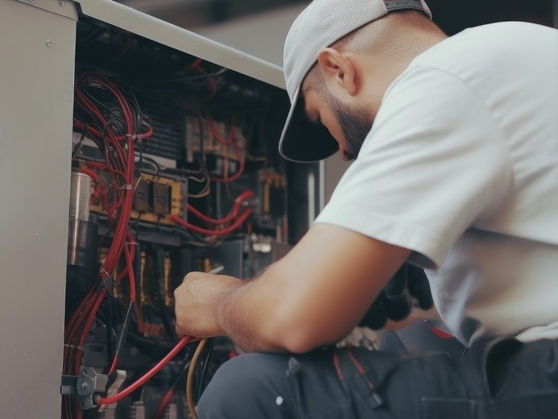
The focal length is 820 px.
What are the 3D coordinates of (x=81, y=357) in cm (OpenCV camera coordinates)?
(-34, 25, 139)

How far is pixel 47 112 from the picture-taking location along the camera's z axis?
4.23ft

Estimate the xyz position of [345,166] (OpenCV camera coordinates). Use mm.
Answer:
(168, -110, 2112)

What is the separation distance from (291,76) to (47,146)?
0.41 m

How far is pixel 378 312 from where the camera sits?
72.0 inches

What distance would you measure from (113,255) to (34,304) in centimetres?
27

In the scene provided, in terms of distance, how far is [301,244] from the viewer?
93cm

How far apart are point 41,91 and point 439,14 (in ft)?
4.10

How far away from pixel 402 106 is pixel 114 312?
0.80 m

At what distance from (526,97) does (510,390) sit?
33cm

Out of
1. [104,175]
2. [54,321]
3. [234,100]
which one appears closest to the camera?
[54,321]

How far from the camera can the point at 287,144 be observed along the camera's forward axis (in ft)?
4.96

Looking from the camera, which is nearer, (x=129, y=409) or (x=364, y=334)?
(x=129, y=409)

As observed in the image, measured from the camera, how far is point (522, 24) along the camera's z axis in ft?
3.46

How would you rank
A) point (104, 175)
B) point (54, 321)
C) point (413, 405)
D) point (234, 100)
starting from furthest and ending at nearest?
point (234, 100)
point (104, 175)
point (54, 321)
point (413, 405)

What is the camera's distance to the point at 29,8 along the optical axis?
128 cm

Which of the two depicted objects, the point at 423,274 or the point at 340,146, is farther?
the point at 423,274

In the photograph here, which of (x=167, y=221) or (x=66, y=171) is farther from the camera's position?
(x=167, y=221)

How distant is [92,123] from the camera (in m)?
1.54

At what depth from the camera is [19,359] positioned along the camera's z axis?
3.96 feet

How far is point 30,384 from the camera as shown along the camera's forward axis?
48.1 inches

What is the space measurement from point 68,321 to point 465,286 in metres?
0.71

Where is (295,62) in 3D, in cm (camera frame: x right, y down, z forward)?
(3, -24, 132)
